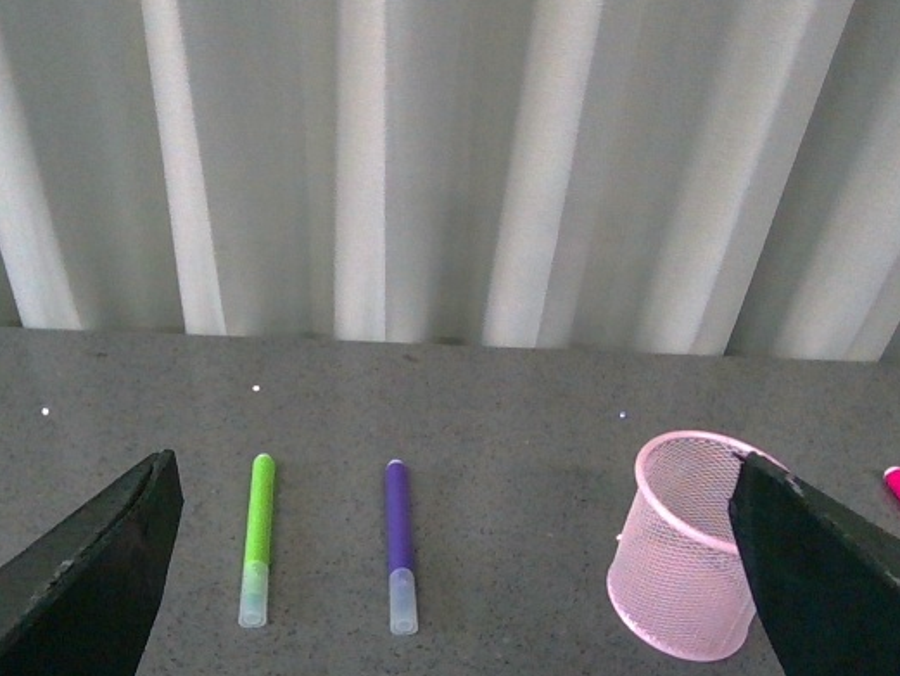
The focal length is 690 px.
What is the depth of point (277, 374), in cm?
61.3
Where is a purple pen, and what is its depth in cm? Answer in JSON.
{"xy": [398, 543], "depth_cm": 43.8}
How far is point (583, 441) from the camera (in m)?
0.551
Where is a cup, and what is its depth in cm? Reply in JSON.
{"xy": [688, 547], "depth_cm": 34.4}
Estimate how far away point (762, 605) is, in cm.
9.2
